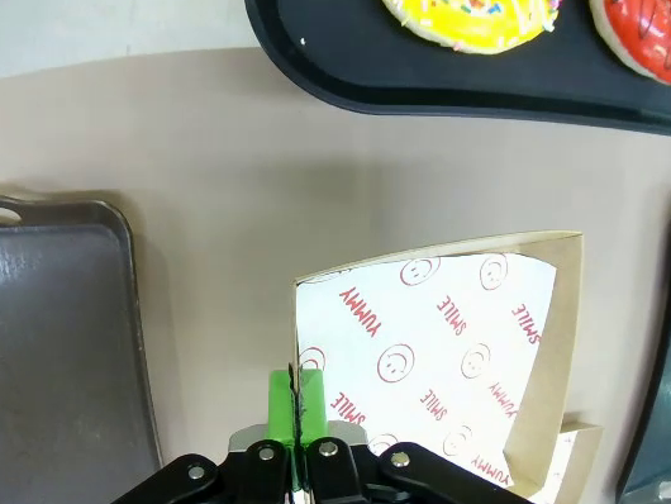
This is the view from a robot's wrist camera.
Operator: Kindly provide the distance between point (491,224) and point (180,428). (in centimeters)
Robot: 30.6
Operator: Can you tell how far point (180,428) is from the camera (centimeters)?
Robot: 35.2
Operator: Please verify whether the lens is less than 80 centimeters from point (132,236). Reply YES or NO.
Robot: YES.
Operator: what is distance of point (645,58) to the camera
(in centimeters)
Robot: 28.9
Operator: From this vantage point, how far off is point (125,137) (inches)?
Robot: 12.0
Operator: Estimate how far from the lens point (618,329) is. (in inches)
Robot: 15.2
